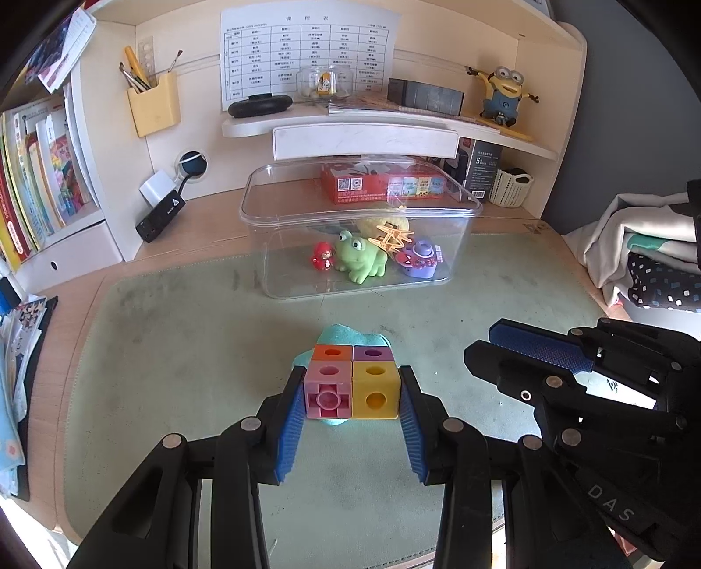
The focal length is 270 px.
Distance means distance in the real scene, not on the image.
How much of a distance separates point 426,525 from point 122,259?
1.651 feet

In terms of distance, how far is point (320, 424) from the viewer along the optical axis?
0.188m

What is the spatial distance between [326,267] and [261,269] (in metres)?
0.061

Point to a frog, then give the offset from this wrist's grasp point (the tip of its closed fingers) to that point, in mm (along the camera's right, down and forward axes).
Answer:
(362, 258), offset (11, -80, 134)

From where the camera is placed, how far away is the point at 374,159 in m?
0.406

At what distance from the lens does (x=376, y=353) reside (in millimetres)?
134

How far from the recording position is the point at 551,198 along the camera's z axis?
1.382 ft

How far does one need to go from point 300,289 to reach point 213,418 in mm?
148

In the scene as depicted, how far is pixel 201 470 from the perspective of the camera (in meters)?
0.062

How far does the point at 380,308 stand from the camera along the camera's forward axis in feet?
0.882

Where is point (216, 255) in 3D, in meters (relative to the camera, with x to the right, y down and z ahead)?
(-0.176, -0.064, 0.319)

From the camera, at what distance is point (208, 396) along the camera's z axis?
0.194 m

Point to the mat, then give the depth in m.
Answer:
(197, 350), 0.223 m

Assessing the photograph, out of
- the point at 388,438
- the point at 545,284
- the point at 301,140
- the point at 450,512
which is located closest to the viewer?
the point at 450,512

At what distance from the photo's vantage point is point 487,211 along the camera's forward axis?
17.67 inches

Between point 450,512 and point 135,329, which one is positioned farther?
point 135,329

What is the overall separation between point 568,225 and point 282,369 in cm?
59.1

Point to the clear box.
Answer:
[359, 210]

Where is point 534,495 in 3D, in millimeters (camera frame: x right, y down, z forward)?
(46, 48, 43)

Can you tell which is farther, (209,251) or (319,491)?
(209,251)
